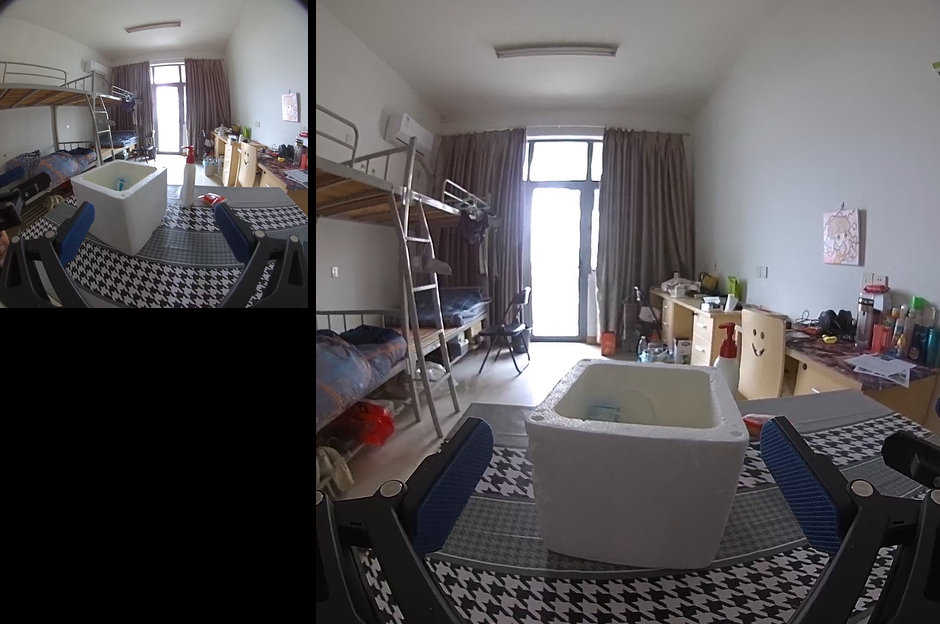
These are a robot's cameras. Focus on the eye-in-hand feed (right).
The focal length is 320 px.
Checking the spot at pixel x=628, y=481 against the spot at pixel x=541, y=211, the farther from the camera turns out to be the spot at pixel x=541, y=211.
Checking the white foam box at x=639, y=474 against the spot at pixel x=604, y=182, the farther from the camera turns out to be the spot at pixel x=604, y=182.
Checking the spot at pixel x=743, y=366 against the spot at pixel x=505, y=335, the farther from the camera turns out to be the spot at pixel x=505, y=335.
Checking the spot at pixel x=620, y=319 against the spot at pixel x=764, y=379, the farther from the camera turns out to be the spot at pixel x=620, y=319.
The estimated distance from the white foam box at x=639, y=474 to the spot at pixel x=604, y=182 is 3.9 metres.
